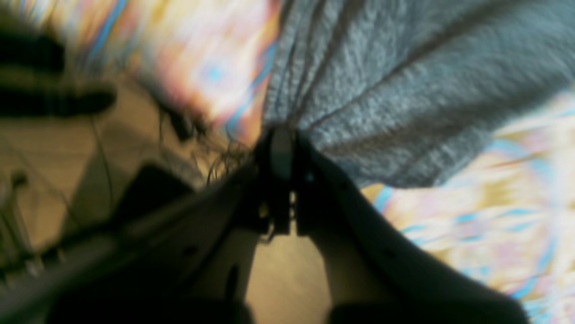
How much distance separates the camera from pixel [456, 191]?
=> Roughly 5.8 inches
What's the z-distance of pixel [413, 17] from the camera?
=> Roughly 4.8 inches
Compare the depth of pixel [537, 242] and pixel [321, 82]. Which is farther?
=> Pixel [537, 242]
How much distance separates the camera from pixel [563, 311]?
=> Roughly 6.1 inches
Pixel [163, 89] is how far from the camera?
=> Roughly 5.7 inches
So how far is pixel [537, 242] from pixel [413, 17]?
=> Roughly 6.0 inches
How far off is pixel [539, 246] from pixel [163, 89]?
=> Roughly 9.7 inches
